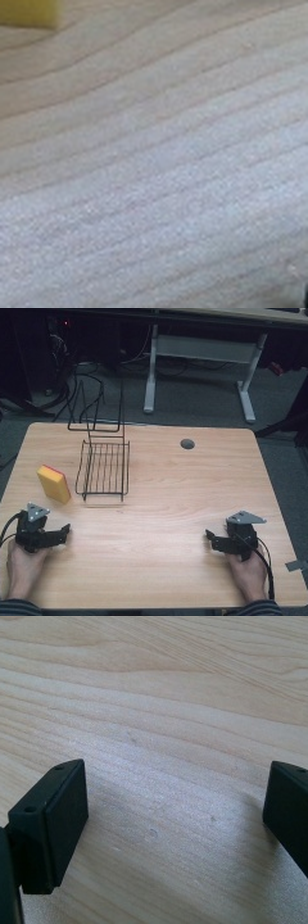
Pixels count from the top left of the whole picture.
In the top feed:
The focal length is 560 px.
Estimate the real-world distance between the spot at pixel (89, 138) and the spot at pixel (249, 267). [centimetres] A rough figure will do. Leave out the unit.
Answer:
4
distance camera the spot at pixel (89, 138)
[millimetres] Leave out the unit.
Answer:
120
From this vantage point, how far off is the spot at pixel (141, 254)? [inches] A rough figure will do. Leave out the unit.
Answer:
4
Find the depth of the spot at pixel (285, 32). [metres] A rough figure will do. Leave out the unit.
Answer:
0.15
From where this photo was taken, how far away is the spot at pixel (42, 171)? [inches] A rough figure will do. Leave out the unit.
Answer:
4
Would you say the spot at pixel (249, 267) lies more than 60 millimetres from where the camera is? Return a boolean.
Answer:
true
